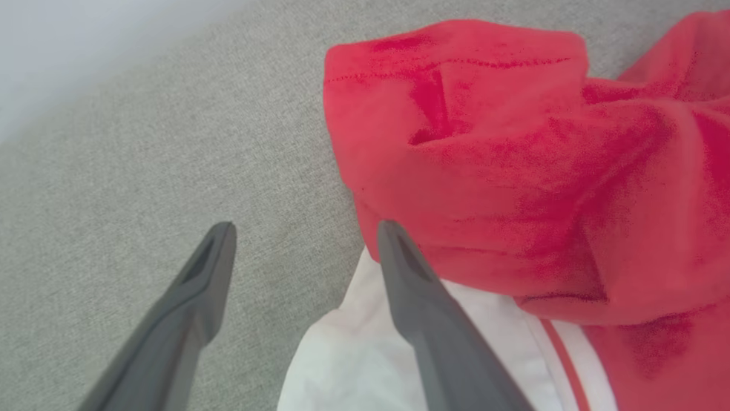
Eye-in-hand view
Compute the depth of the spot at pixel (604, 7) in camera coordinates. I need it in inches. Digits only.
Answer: 8.8
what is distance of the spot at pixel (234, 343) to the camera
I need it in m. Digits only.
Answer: 0.176
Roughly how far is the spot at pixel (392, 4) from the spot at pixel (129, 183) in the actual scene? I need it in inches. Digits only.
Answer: 8.3
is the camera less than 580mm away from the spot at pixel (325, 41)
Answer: yep
